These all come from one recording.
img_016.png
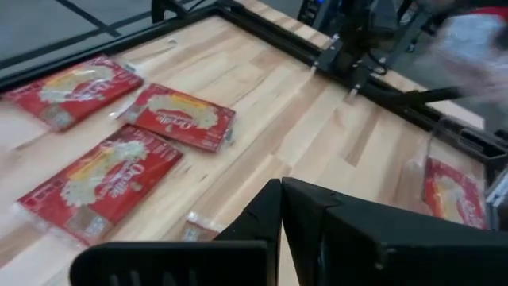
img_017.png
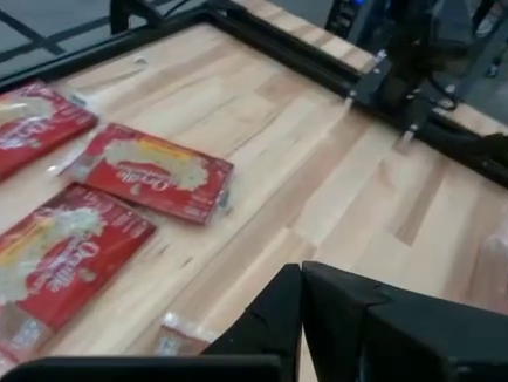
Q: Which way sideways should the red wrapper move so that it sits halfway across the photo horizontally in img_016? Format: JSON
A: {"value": "right"}
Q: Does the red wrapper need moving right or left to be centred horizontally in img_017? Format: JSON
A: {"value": "right"}
